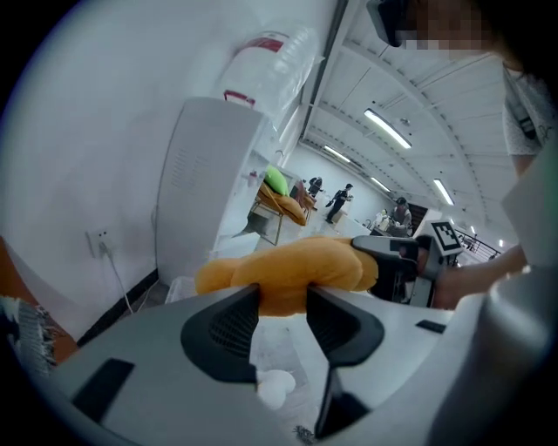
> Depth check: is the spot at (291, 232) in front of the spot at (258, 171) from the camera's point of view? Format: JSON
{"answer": false}
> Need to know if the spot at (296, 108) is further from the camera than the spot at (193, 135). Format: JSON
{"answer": true}
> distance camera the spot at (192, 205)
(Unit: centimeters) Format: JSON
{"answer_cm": 36.2}
